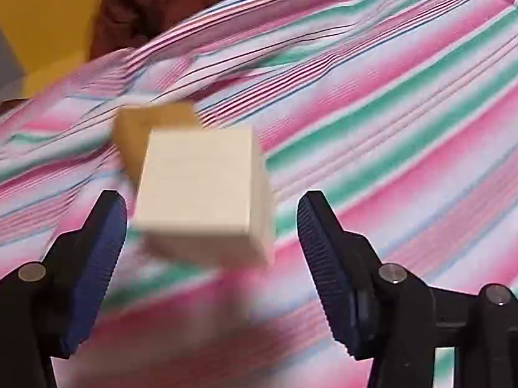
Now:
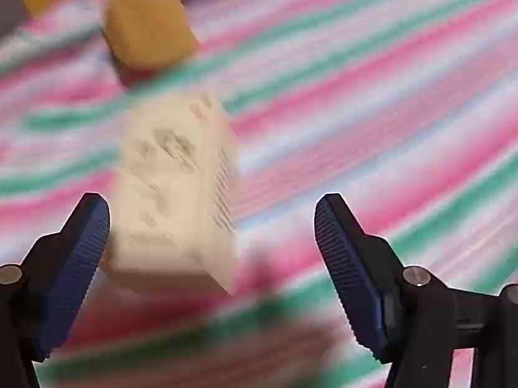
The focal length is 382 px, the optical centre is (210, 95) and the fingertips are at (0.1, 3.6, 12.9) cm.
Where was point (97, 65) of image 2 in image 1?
[109, 176]
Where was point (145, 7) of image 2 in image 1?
[156, 119]
